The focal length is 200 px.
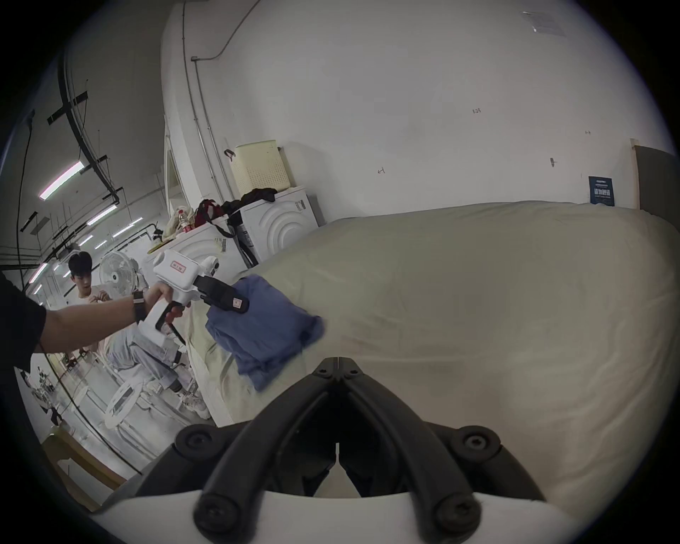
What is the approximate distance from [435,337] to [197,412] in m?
1.188

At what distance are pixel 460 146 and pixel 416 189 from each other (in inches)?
14.18

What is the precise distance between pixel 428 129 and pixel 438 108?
13.1cm

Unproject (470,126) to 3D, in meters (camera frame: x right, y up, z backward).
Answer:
(0.629, 0.706, -0.665)

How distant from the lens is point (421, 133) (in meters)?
0.843

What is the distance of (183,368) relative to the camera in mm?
780

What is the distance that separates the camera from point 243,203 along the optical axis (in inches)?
46.26

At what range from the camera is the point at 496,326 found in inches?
8.77

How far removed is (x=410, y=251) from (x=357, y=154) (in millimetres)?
933

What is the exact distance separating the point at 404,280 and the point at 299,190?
123.9 cm

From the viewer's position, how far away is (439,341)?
0.248 m

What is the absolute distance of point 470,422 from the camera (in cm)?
13.7

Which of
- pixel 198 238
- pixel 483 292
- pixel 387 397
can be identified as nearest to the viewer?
pixel 387 397

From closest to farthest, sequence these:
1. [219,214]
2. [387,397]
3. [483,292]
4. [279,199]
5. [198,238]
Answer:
[387,397], [483,292], [198,238], [219,214], [279,199]

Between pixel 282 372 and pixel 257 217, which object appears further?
pixel 257 217

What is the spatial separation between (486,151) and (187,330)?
1.555 m

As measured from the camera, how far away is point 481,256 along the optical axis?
0.388 meters

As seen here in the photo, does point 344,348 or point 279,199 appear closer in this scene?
point 344,348

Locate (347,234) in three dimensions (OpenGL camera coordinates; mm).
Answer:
(37, 182, -947)

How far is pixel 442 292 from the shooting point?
13.35 inches

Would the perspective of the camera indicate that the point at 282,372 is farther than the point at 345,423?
Yes

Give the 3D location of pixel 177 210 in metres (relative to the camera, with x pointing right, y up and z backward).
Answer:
(-1.151, 0.439, -1.080)

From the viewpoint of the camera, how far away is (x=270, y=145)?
1376mm
